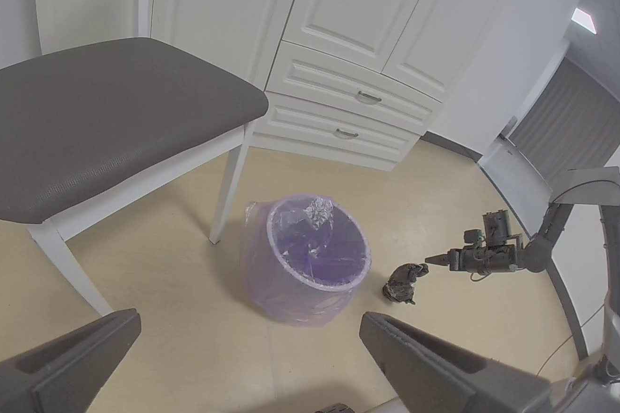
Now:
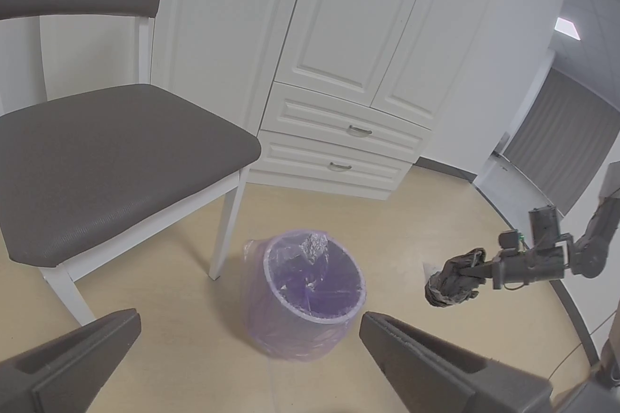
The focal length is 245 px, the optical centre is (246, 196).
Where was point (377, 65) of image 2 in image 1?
[391, 30]
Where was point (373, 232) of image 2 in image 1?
[376, 203]
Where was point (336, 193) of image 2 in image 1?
[341, 161]
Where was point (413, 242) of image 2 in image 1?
[416, 215]
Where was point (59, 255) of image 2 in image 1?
[45, 210]
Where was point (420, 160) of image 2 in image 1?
[428, 134]
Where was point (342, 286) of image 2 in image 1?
[346, 254]
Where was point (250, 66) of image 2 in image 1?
[256, 23]
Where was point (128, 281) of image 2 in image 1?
[126, 244]
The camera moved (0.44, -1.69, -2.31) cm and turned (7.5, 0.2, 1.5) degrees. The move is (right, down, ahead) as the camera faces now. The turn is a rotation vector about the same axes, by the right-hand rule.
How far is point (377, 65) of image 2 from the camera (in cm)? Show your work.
Same point in image 1: (391, 30)
Lens distortion: too large to triangulate
Depth: about 74.5 cm
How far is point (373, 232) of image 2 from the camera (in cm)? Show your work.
Same point in image 1: (376, 203)
Lens distortion: too large to triangulate
Depth: about 99.9 cm
